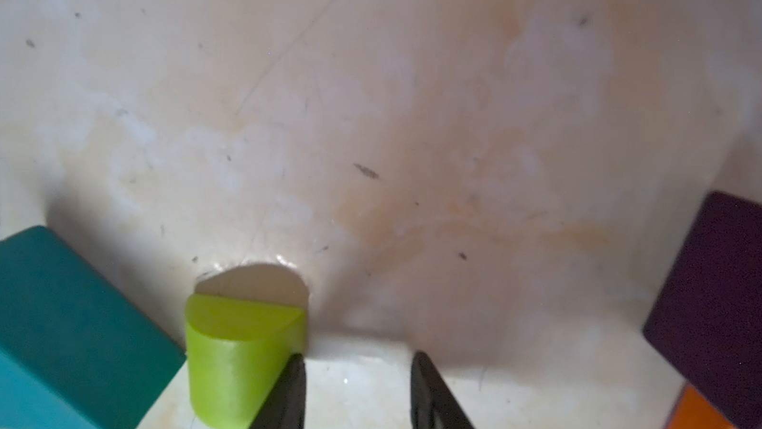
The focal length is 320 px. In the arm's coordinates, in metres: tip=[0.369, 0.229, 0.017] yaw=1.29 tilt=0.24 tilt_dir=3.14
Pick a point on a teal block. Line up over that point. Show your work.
Teal block: at (61, 363)
Going straight down, the gripper lands at: (354, 359)
Error right in the picture ≈ -0.076 m
Error up in the picture ≈ 0.011 m
Picture right, in the arm's axes = (cos(yaw), sin(yaw)) = (cos(1.29), sin(1.29)) = (0.277, 0.961)
Picture up, in the arm's axes = (-sin(yaw), cos(yaw)) = (-0.961, 0.277)
Move = error right · picture right + error up · picture up = -0.076 · (0.277, 0.961) + 0.011 · (-0.961, 0.277) = (-0.032, -0.070) m
Goal = tip + move = (0.369, 0.229) + (-0.032, -0.070) = (0.337, 0.159) m
Distance to move = √((-0.032)² + (-0.070)²) = 0.077 m
Lined up before the move (within 0.02 m)? 0.077 ≥ 0.02, so no
